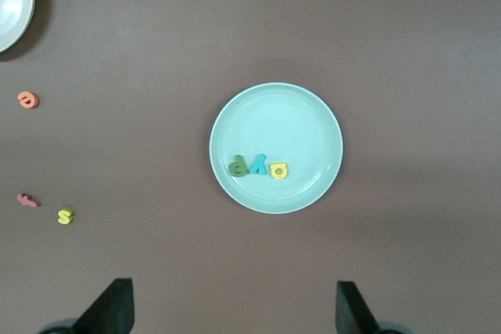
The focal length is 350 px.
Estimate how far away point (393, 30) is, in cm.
49.7
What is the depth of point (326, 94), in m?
0.519
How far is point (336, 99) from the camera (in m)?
0.520
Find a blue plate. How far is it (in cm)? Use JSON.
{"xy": [275, 120], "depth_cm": 52.4}
